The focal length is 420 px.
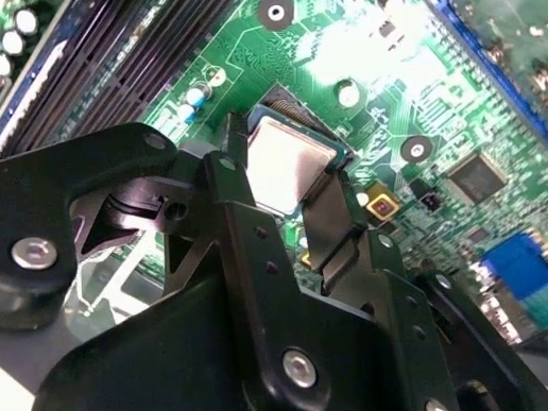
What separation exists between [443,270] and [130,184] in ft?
0.523

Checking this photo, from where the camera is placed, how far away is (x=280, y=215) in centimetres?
16.8

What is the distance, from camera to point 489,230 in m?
0.192

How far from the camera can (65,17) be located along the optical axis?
105 mm

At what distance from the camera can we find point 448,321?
0.376 feet

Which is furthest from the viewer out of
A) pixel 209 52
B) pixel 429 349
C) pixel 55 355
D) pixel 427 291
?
pixel 209 52

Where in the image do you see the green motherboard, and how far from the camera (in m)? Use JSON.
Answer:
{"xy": [411, 66], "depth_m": 0.147}

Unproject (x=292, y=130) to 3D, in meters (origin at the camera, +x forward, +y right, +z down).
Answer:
(0.148, 0.006, -0.027)

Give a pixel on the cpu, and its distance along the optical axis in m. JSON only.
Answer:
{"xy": [286, 161], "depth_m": 0.152}

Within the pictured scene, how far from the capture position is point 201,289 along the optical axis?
0.076 m

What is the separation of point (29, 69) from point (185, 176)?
0.052m

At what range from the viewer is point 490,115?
160 millimetres

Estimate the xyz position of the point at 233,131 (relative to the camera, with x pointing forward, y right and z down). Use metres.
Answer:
(0.137, -0.014, -0.024)

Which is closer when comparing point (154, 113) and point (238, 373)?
point (238, 373)

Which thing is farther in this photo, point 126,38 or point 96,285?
point 96,285

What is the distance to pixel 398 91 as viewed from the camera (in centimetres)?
15.3

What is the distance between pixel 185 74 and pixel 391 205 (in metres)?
0.095

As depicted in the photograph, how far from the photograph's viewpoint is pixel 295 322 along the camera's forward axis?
0.237 ft

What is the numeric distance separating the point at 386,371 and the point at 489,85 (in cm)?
11.8
